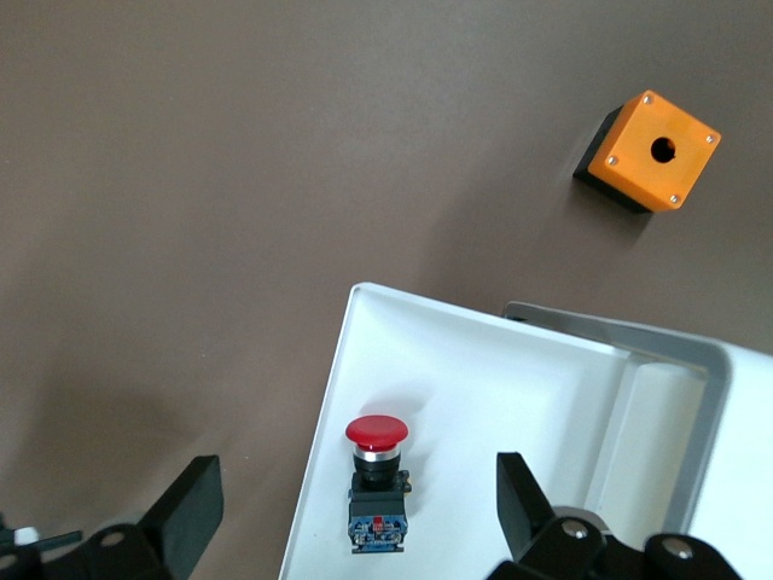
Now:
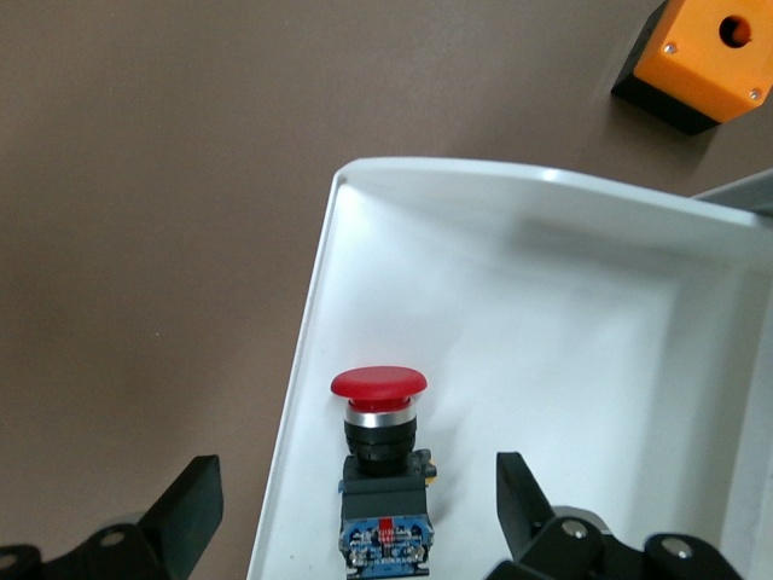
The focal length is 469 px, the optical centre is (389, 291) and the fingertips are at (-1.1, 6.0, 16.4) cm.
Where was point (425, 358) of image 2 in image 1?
[408, 411]
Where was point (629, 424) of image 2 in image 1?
[543, 458]
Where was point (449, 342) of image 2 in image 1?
[425, 401]
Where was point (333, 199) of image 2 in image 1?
[351, 302]
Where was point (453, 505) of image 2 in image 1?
[422, 506]
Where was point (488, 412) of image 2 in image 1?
[449, 446]
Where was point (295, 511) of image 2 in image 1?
[318, 507]
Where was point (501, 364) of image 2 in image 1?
[460, 415]
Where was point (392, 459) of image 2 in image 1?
[383, 480]
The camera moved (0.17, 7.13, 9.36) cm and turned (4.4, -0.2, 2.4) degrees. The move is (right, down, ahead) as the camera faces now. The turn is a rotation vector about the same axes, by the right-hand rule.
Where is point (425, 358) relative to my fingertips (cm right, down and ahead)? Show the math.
Same point in image 1: (408, 411)
Lens distortion: small
With the camera's turn undone = (408, 411) rotated by (-4.4, 0.2, -2.4) degrees = (416, 449)
Disparity in y = 449 - 358 = 91 px
Pixels from centre = 449 - 291 = 158 px
Depth = (focal length × move down - pixels from centre × move ahead) / disparity = (469 × 7.13 - 158 × 9.36) / 91 = (3343.97 - 1478.88) / 91 = 1865.09 / 91 = 20.5 cm
Right of the camera = (x - centre x) × depth / focal length = (425 - 389) × 20.5 / 469 = 1.6 cm
Down from the camera = (y - centre y) × depth / focal length = (358 - 291) × 20.5 / 469 = 2.9 cm
From the fingertips = (right, down, depth) - fingertips = (1.6, 2.9, 20.5) - (-1.1, 6.0, 16.4) = (2.7, -3.1, 4.1) cm
Between the fingers? no
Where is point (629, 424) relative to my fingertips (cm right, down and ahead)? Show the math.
Same point in image 1: (543, 458)
Lens distortion: small
With the camera's turn undone = (543, 458) rotated by (-4.4, 0.2, -2.4) degrees = (557, 493)
Disparity in x = 557 - 629 = -72 px
Pixels from centre = 557 - 389 = 168 px
Depth = (focal length × move right - pixels from centre × move ahead) / disparity = (469 × 0.17 - 168 × 9.36) / (-72) = (79.73 - 1572.48) / (-72) = -1492.75 / (-72) = 20.7 cm
Right of the camera = (x - centre x) × depth / focal length = (629 - 389) × 20.7 / 469 = 10.6 cm
Down from the camera = (y - centre y) × depth / focal length = (424 - 291) × 20.7 / 469 = 5.9 cm
From the fingertips = (right, down, depth) - fingertips = (10.6, 5.9, 20.7) - (-1.1, 6.0, 16.4) = (11.7, -0.1, 4.3) cm
Between the fingers? no
